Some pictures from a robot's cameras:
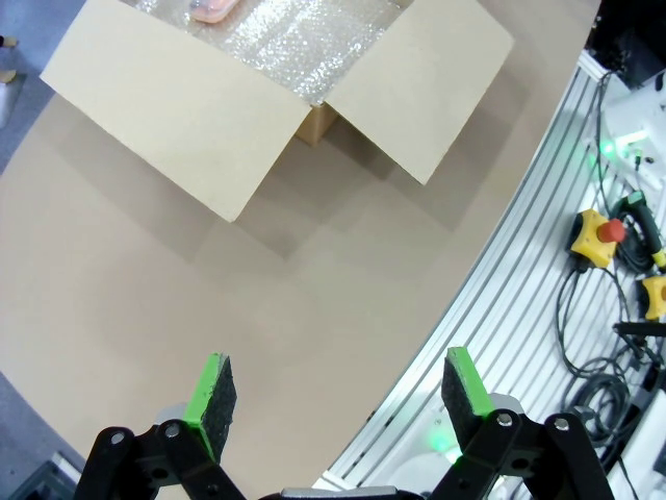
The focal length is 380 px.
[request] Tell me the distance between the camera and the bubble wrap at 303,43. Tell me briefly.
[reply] Roughly 16.1 inches from the viewpoint.
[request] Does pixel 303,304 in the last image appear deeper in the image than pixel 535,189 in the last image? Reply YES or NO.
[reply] NO
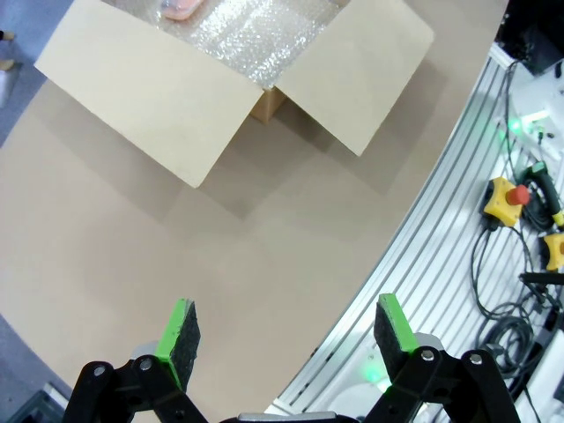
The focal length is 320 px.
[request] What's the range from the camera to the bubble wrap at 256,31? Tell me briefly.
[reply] Looks like 16.1 inches.
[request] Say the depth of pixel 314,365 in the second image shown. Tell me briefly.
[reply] 20.6 inches, roughly.
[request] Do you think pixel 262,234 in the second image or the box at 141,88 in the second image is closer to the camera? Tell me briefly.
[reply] The box at 141,88 in the second image, I think.
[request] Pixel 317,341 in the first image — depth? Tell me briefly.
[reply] Roughly 15.5 inches from the viewpoint.
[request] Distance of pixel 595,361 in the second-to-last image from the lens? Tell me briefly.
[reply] It's 22.3 inches away.
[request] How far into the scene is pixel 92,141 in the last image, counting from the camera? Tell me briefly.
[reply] Approximately 15.4 inches.
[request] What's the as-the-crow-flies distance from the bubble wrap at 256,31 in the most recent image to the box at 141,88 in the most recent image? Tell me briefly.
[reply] My estimate is 7.7 inches.
